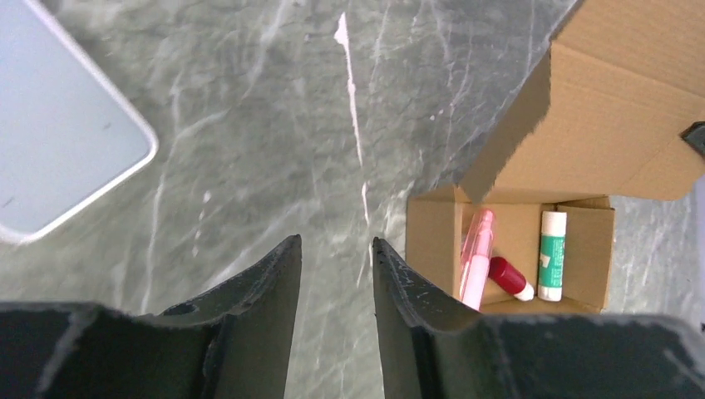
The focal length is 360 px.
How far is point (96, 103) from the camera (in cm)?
15.3
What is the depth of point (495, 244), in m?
0.307
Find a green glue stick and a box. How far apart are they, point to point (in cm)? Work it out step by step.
Green glue stick: at (554, 219), depth: about 32.3 cm
Box: at (586, 143), depth: about 22.9 cm
Difference across the image: about 6.3 cm
Depth difference = 32.3 - 22.9 = 9.4 cm
Distance = sqrt(difference across the image^2 + depth difference^2) = sqrt(6.3^2 + 9.4^2) = 11.3 cm
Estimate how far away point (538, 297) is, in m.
0.328
